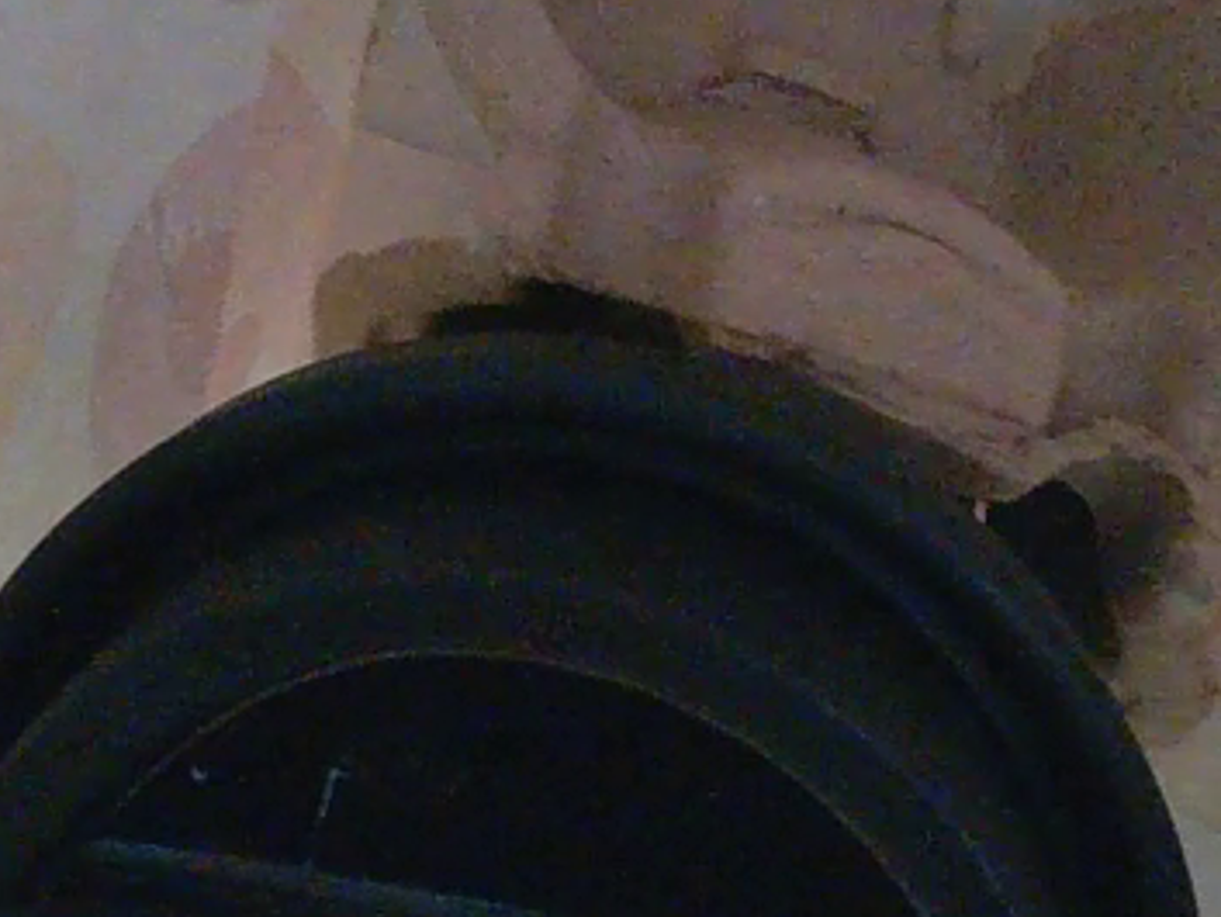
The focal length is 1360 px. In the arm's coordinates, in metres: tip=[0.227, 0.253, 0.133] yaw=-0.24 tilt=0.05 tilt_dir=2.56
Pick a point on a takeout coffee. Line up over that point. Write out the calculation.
Takeout coffee: pixel (513, 801)
Going straight down, the gripper lands at: (700, 843)
Error right in the image ≈ -0.011 m
Error up in the image ≈ 0.011 m
Image right, in the arm's axes = (cos(yaw), sin(yaw)) = (cos(-0.24), sin(-0.24)) = (0.971, -0.238)
Image up, in the arm's axes = (-sin(yaw), cos(yaw)) = (0.238, 0.971)
Move = error right × image right + error up × image up = -0.011 × (0.971, -0.238) + 0.011 × (0.238, 0.971) = (-0.008, 0.013) m
Target = tip + move = (0.227, 0.253) + (-0.008, 0.013) = (0.219, 0.266) m
Distance to move = √((-0.008)² + 0.013²) = 0.015 m
Lined up before the move (within 0.02 m)? 0.015 < 0.02, so yes
